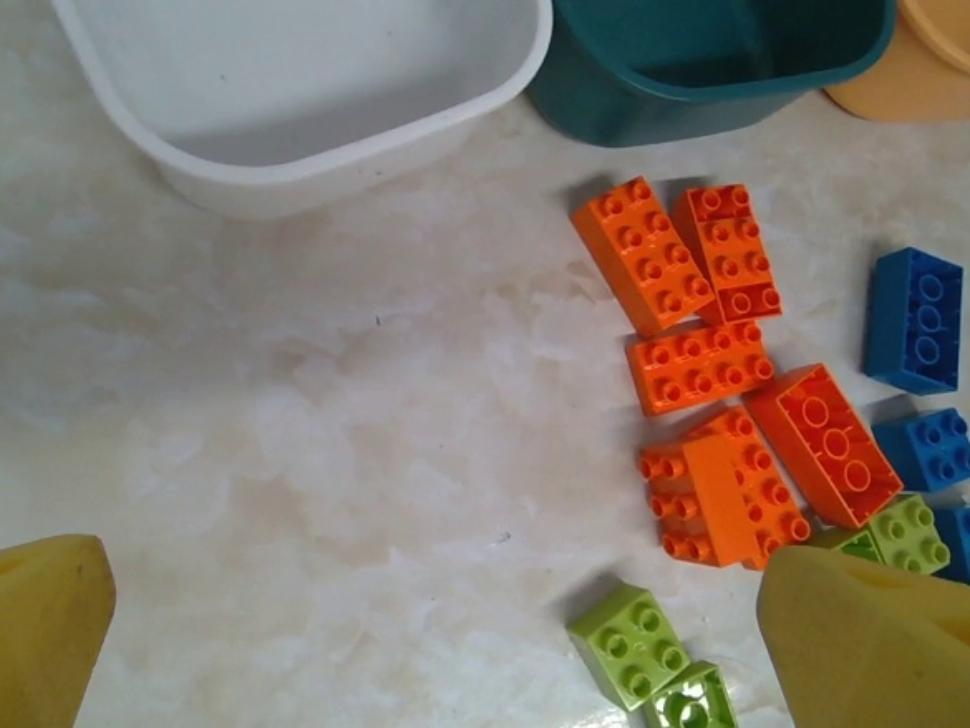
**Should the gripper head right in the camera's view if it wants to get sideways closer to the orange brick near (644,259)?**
yes

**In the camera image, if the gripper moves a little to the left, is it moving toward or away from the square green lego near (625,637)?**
away from

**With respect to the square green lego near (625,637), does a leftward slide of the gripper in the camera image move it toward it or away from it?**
away from it

